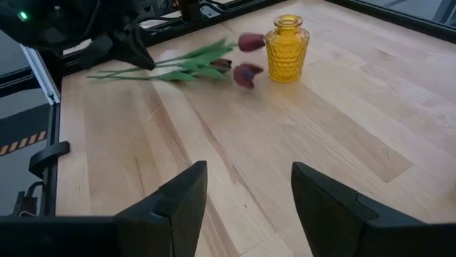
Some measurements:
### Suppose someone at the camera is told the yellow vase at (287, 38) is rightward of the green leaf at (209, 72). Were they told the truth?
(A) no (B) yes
B

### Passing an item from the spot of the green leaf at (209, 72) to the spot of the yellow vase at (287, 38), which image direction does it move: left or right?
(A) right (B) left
A

